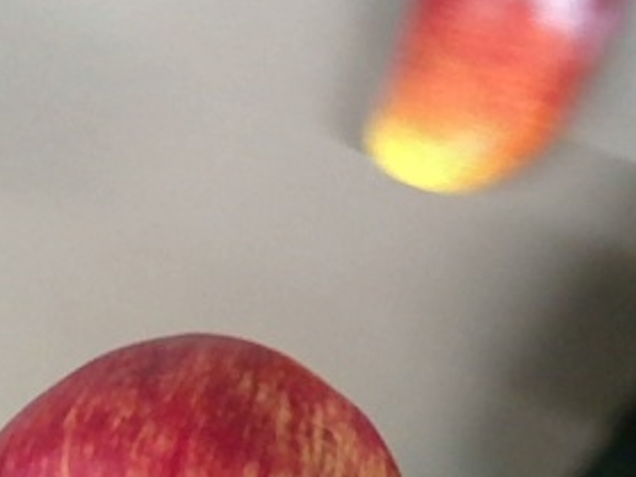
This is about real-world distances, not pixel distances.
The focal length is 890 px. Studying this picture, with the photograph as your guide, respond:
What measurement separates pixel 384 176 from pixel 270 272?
0.220 ft

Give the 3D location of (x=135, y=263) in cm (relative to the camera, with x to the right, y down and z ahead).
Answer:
(-8.4, 1.1, 39.9)

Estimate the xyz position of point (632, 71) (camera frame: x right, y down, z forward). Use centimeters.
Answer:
(11.9, -6.4, 34.5)

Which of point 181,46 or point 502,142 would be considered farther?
point 181,46

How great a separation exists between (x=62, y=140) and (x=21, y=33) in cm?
4.9

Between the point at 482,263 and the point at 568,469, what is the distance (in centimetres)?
10.7

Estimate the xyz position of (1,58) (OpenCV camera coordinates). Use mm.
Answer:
(-137, -78, 371)

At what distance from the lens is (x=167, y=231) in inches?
15.41

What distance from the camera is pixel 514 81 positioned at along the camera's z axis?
0.977ft

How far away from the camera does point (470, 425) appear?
0.409 metres

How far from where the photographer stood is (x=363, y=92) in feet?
1.177

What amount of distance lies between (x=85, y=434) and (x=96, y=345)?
0.303 meters

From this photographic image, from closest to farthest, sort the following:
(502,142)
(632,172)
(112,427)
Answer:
(112,427)
(502,142)
(632,172)

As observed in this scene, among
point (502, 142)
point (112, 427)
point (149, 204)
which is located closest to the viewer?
point (112, 427)

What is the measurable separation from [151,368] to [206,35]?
246 mm

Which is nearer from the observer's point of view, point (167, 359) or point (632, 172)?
point (167, 359)

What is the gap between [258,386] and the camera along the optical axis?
5.28 inches

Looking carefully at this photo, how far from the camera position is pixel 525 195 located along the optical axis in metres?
0.367

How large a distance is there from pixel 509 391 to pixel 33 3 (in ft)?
0.872

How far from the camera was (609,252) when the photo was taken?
1.221 feet

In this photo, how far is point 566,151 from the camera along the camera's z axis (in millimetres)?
359

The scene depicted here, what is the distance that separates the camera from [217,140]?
37.3 cm

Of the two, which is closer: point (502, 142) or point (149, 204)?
point (502, 142)
